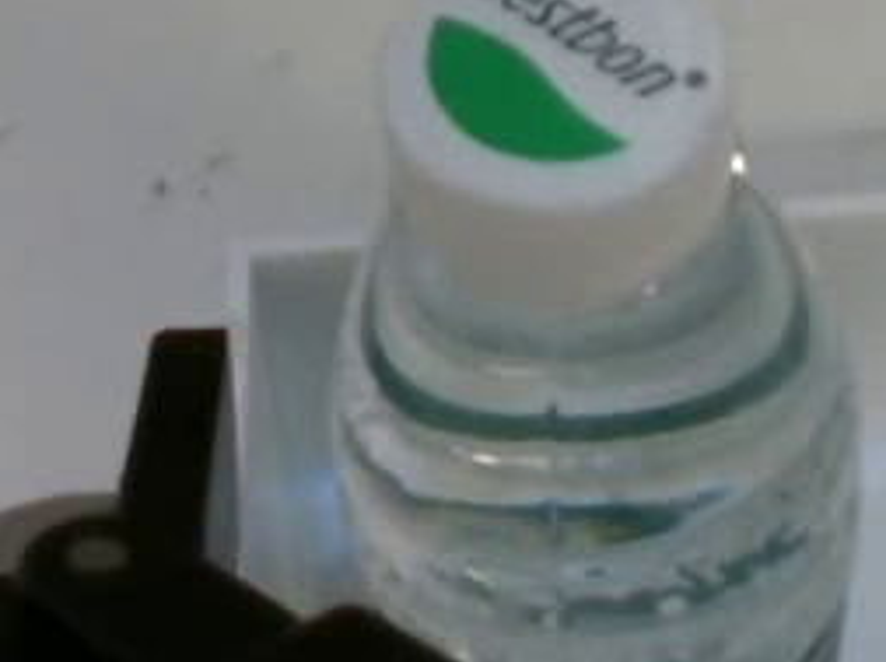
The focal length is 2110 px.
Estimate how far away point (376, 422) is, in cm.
22.4
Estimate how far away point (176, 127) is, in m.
0.43
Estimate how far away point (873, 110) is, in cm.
40.6
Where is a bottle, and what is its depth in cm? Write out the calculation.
Position in the image: (597, 408)
Endpoints: (341, 339), (835, 339)
Apparent span = 835 - 341 = 494 px
Actual span ~ 5.2 cm
Depth = focal length * actual span / apparent span = 2110 * 5.2 / 494 = 22.2 cm
